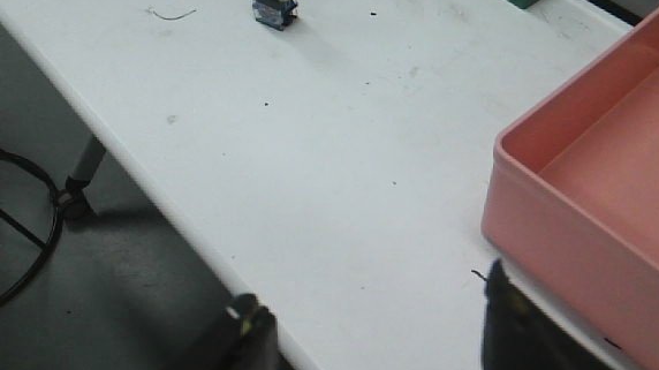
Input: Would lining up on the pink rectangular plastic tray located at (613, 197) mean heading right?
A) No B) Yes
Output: B
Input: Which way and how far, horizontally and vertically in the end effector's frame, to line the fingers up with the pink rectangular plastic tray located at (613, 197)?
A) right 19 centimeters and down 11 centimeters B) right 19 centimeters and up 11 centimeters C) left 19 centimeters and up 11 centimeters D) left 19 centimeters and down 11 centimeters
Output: A
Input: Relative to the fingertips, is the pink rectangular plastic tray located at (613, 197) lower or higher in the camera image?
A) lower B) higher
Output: B
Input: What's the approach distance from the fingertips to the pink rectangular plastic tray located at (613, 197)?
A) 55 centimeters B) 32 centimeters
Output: B
